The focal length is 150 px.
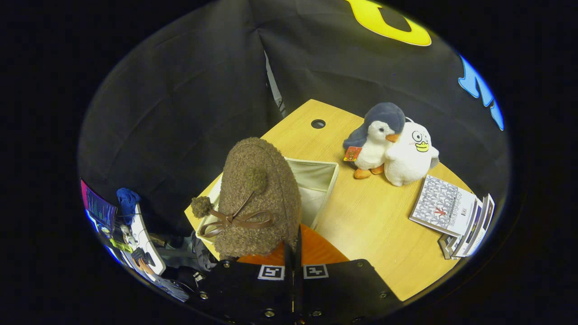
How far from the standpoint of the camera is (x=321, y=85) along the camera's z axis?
59.6 cm

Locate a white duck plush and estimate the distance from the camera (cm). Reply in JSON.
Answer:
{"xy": [411, 155], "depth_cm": 26.8}

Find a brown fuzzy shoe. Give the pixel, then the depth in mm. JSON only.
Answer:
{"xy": [257, 198], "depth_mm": 119}

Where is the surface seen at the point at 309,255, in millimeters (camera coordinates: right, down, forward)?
(11, 68, 85)

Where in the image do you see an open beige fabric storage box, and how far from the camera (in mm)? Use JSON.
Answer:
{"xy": [321, 179], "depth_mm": 317}

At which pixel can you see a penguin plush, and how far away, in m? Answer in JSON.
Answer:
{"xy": [377, 137], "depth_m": 0.280}

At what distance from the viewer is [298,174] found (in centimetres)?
32.6

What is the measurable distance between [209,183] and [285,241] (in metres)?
1.029

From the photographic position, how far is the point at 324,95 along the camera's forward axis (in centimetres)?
63.3

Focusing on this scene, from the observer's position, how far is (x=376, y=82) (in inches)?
15.93

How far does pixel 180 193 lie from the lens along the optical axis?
79.5cm

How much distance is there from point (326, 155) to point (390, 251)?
1.307ft

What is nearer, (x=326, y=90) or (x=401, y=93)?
(x=401, y=93)

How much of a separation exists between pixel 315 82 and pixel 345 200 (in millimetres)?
622

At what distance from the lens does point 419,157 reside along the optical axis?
258mm

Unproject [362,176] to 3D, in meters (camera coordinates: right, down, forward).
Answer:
(0.196, 0.027, 0.385)

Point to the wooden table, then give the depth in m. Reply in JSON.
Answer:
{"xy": [370, 225], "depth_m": 0.331}

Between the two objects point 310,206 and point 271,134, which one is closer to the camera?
point 310,206

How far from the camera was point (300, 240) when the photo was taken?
4.18 inches

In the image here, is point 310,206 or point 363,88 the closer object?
point 310,206

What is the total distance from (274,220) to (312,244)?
3.7 centimetres

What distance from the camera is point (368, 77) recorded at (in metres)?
0.412
